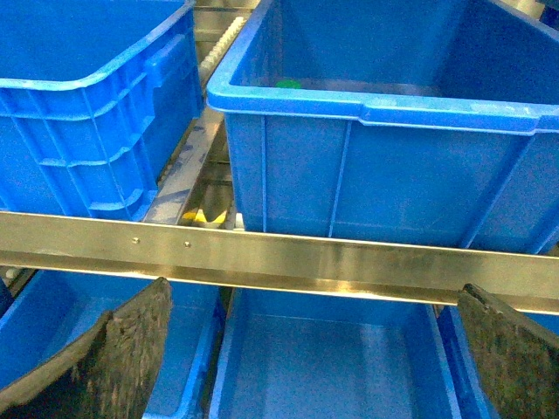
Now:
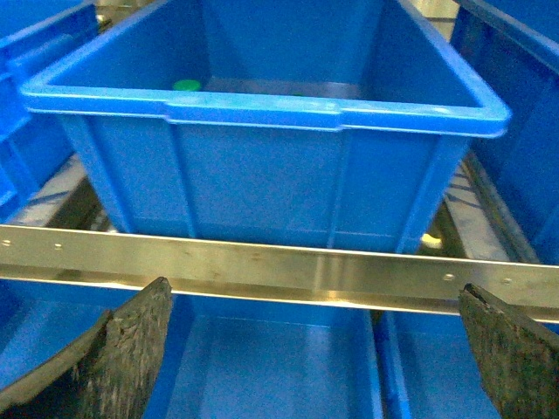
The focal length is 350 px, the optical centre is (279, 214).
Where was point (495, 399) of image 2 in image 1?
on the gripper
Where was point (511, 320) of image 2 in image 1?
on the gripper
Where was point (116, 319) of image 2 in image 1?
on the gripper
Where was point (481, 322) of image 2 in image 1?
on the gripper
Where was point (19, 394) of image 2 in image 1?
on the gripper
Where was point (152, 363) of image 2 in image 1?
on the gripper
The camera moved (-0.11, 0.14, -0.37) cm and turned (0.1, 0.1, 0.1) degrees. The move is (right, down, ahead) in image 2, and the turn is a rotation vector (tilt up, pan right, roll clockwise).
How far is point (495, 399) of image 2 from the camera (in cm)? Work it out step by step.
Match in image 1: it moves with the camera, so can't triangulate
Depth by eye: about 8.5 cm
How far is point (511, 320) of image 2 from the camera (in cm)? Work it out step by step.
Match in image 1: it moves with the camera, so can't triangulate
Depth by eye: about 8.3 cm
